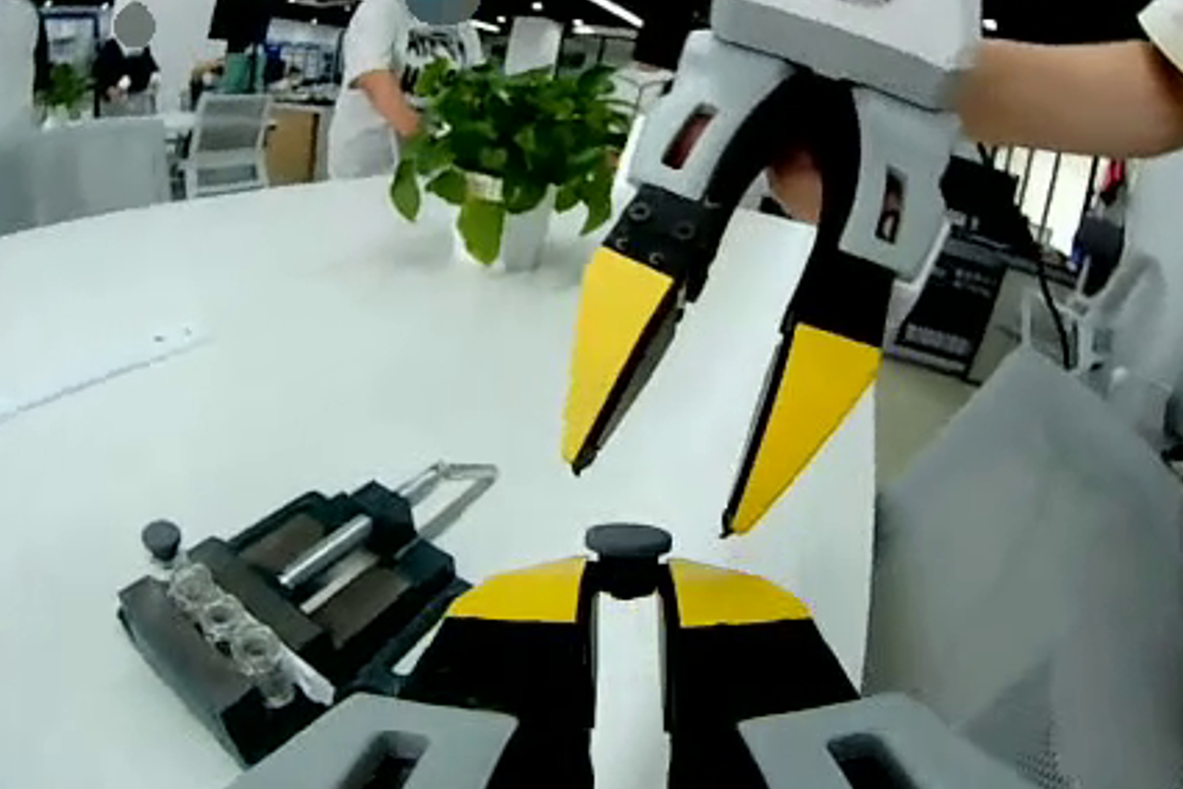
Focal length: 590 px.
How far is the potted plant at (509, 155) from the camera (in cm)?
81.7
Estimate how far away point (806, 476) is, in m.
0.432
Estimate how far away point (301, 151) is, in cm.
346.8
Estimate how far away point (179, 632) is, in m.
0.157
